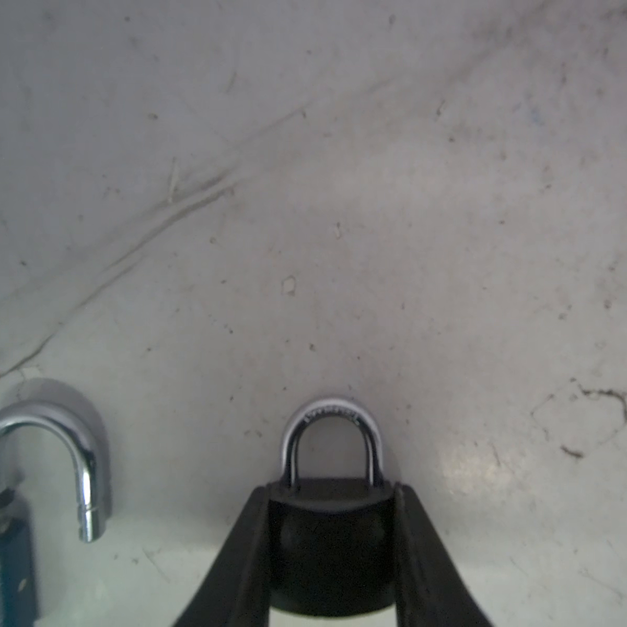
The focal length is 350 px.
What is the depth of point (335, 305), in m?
0.091
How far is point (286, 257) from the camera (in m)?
0.090
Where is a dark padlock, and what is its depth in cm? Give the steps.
Pixel: (331, 517)
Endpoints: (270, 508), (392, 507)
Apparent size = √((392 − 270)² + (508 − 507)²) = 122 px
Actual size ≈ 3.0 cm
Depth = focal length × actual size ÷ apparent size = 350 × 3.0 ÷ 122 = 8.6 cm
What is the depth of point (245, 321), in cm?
9.2
